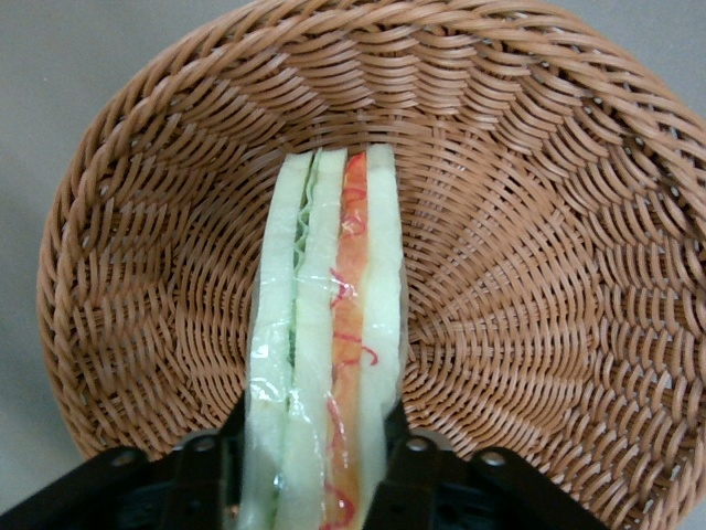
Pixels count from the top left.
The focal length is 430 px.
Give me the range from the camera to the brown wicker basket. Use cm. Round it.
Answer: 19
